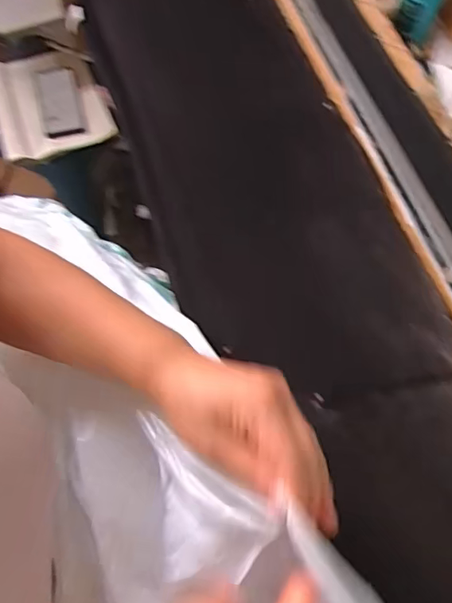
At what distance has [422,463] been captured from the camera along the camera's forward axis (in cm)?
41.9

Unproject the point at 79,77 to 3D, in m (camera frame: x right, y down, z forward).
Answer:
(-0.278, -0.427, 1.029)

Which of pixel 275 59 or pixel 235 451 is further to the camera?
pixel 275 59

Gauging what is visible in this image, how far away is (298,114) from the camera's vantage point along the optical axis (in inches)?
22.78

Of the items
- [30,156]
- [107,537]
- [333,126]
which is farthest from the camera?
[30,156]

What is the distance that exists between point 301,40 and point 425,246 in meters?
0.294

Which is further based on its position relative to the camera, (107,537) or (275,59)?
(275,59)

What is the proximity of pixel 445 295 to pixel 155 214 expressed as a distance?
0.304 meters

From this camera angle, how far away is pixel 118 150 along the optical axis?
1349 millimetres

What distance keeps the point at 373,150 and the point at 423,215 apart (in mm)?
85

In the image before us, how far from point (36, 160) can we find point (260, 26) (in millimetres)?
507

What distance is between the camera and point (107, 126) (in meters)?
0.992

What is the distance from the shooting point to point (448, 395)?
1.454ft

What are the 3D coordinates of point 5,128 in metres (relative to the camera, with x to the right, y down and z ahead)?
(-0.399, -0.314, 0.986)

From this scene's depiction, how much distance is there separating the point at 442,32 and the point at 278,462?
21.68 inches

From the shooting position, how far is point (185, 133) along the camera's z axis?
1.926ft

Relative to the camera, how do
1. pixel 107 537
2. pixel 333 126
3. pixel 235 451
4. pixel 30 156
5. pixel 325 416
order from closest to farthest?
pixel 235 451 → pixel 107 537 → pixel 325 416 → pixel 333 126 → pixel 30 156

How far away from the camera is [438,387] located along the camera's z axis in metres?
0.446

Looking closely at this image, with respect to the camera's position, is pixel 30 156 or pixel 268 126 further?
pixel 30 156

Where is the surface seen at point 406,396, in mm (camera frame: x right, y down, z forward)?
(152, 80, 444)

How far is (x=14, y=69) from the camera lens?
1.036 m

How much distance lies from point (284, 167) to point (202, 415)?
0.318m

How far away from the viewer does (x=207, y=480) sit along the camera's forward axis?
34.8 cm
